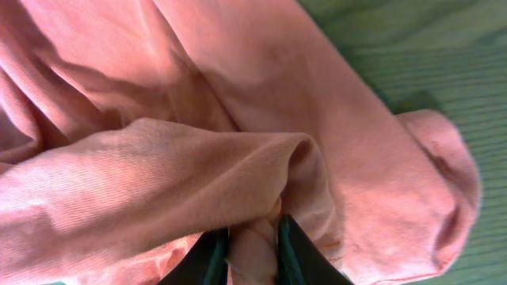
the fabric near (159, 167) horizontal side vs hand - Left
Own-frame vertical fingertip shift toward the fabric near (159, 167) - Up
